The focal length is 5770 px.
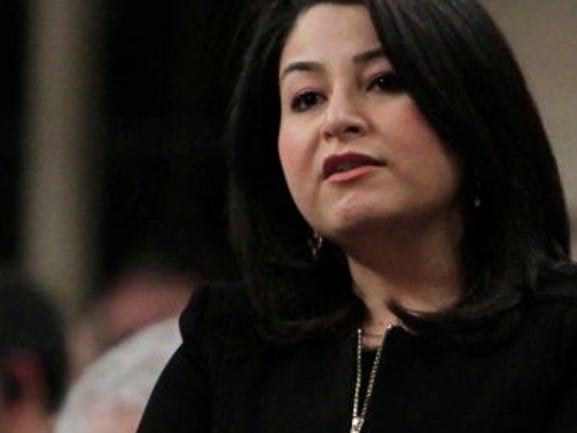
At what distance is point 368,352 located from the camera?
6136 millimetres

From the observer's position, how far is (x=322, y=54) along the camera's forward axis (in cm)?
613

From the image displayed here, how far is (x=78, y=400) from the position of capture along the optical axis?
928 cm

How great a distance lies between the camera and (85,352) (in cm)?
1579

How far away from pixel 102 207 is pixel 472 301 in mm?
17969

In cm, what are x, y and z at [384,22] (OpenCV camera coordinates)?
(10, -20, 603)

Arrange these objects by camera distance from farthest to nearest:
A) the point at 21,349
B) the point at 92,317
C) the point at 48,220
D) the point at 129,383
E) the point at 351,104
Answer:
the point at 48,220 → the point at 92,317 → the point at 21,349 → the point at 129,383 → the point at 351,104

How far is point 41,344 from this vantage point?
12.6m

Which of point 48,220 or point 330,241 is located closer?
point 330,241

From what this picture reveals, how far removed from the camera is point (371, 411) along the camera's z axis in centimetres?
602

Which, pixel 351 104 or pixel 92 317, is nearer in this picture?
pixel 351 104

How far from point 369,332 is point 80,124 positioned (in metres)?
17.5

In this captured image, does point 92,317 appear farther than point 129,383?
Yes

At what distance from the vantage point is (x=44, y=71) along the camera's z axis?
23667 mm

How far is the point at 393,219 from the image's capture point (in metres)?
6.04

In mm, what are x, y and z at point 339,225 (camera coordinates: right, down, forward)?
(53, 10, 6062)

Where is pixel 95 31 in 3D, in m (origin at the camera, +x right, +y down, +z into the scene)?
(-0.79, -0.76, 23.77)

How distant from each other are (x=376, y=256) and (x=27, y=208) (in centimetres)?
1777

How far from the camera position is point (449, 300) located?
6163 millimetres

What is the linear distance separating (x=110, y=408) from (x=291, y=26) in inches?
106

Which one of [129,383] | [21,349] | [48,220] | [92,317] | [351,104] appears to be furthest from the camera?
[48,220]

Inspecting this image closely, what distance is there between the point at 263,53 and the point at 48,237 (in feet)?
56.5

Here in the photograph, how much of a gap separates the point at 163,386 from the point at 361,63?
455mm
